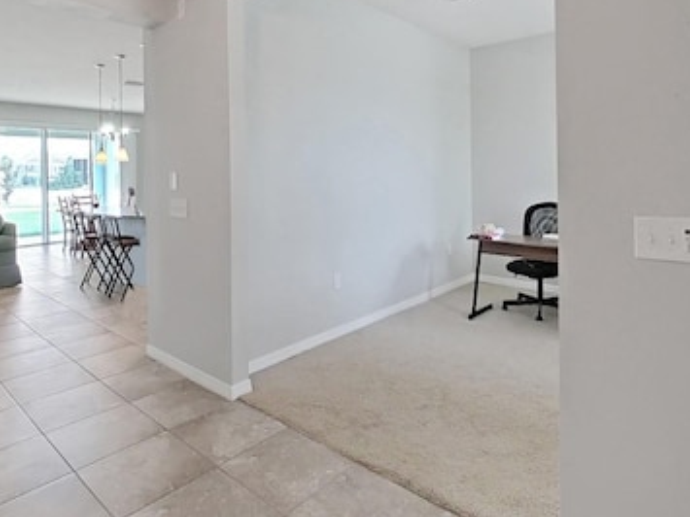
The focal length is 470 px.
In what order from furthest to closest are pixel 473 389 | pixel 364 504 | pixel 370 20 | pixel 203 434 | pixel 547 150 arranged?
pixel 547 150
pixel 370 20
pixel 473 389
pixel 203 434
pixel 364 504

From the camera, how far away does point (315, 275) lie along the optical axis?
350 centimetres

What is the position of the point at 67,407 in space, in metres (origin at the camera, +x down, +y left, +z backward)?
(0.79, 1.55, -2.71)

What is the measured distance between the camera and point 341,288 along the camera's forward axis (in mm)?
3738

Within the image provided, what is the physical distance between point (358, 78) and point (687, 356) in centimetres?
296

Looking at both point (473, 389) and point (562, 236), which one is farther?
point (473, 389)

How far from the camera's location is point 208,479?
2.13 m

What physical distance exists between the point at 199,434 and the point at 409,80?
3366 millimetres

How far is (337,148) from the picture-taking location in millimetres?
3503

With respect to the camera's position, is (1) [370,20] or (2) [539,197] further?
(2) [539,197]

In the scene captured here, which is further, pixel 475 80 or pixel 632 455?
pixel 475 80

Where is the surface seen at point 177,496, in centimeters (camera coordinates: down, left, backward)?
(91, 67, -202)

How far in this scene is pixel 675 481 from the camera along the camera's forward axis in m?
1.44

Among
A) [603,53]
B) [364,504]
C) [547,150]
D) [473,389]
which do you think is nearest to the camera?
[603,53]

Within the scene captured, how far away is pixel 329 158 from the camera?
136 inches

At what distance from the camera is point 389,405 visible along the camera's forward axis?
2748 millimetres

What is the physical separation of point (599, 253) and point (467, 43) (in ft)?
14.0

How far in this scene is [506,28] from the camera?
4.40 m

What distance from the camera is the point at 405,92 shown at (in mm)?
4182

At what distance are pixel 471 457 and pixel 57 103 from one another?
362 inches

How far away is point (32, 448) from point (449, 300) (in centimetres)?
347

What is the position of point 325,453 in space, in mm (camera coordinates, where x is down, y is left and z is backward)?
(853, 96, -2327)

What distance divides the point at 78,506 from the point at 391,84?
3.54 meters
